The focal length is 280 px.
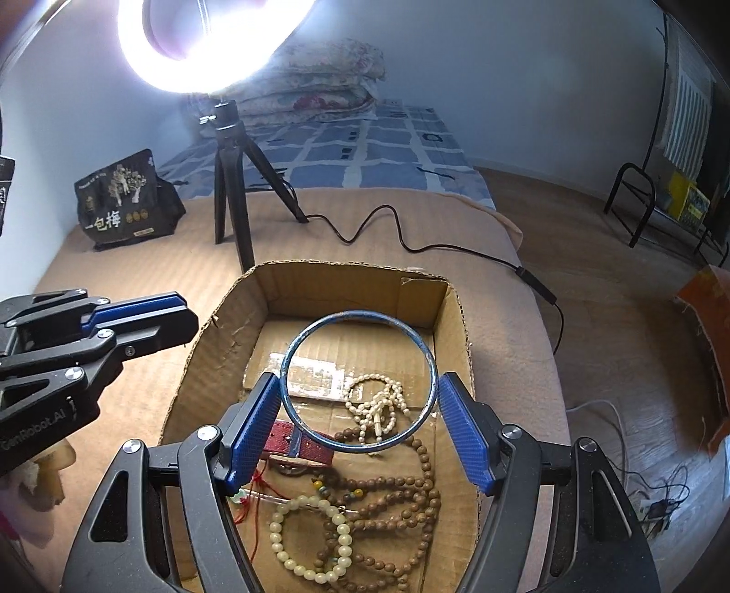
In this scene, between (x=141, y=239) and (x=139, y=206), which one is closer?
(x=139, y=206)

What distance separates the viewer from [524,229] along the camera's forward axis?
3.089ft

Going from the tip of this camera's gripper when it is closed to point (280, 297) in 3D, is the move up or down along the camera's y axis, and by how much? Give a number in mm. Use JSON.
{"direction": "up", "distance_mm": 42}

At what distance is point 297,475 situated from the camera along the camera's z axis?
0.164m

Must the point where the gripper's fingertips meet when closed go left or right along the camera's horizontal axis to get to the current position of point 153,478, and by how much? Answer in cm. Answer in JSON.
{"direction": "left", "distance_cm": 6.2}

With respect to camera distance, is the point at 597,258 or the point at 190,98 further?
the point at 597,258

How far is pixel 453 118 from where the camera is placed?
117.1 cm

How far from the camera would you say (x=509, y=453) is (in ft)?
0.209

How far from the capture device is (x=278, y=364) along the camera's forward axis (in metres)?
0.218

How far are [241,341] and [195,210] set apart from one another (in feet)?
1.135

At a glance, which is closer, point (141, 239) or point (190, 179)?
point (141, 239)

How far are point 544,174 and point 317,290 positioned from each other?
1.716 m

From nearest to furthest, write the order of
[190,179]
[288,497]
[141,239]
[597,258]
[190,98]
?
1. [288,497]
2. [141,239]
3. [190,179]
4. [190,98]
5. [597,258]

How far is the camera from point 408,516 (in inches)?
5.28

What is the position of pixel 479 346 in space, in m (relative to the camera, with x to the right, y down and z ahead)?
(0.111, 0.040, 0.242)

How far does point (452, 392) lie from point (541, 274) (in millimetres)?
883

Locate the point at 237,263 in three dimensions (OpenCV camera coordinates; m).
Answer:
(-0.151, -0.049, 0.320)

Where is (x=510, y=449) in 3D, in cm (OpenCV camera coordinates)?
(4.3, 4.2, 6.4)

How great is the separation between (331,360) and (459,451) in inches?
5.96

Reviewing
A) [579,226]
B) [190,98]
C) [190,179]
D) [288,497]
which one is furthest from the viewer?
[579,226]

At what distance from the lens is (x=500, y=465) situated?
0.061 meters

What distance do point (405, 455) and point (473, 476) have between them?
0.385 ft

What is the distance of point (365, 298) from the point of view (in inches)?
9.01

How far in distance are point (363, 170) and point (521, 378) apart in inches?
18.24

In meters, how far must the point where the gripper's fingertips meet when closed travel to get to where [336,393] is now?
0.082

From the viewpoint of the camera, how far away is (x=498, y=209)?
1.038 m

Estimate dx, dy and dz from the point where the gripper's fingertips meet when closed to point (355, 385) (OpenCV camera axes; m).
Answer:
(-0.004, 0.026, 0.078)
